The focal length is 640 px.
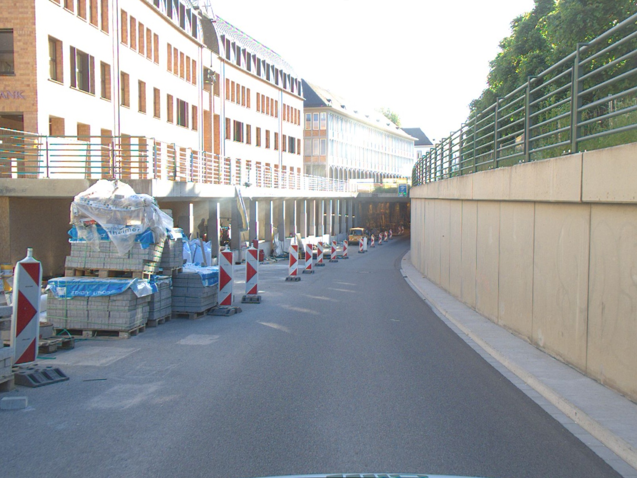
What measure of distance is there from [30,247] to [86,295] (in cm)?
1298

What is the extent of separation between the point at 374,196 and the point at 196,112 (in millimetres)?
28539

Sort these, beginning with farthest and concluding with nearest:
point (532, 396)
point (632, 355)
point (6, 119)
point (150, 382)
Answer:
point (6, 119)
point (150, 382)
point (532, 396)
point (632, 355)

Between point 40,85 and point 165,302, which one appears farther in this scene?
point 40,85

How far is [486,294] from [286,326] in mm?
3782

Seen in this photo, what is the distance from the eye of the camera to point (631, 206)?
5.79 m

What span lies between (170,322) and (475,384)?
241 inches

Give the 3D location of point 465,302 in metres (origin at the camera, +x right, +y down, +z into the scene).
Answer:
(3.29, 1.35, 14.28)

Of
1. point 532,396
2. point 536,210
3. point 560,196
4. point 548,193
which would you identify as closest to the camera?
point 532,396

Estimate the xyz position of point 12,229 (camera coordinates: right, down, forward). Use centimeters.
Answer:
(-935, -27, 2005)

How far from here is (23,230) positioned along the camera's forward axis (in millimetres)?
20714

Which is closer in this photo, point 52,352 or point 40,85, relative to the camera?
point 52,352

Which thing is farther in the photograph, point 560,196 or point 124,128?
point 124,128

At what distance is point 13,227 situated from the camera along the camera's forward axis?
20074 millimetres

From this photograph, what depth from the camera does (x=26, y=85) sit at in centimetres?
3099

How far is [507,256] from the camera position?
33.7 feet

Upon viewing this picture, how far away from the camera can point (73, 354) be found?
8.22 meters

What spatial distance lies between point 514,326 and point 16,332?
682 cm

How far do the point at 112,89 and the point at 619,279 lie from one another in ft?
126

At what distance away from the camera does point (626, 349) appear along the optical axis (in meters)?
5.85

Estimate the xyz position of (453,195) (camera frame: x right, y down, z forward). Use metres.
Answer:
(3.28, -1.01, 15.56)

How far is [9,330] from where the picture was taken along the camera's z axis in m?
6.48

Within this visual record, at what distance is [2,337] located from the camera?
6429 millimetres
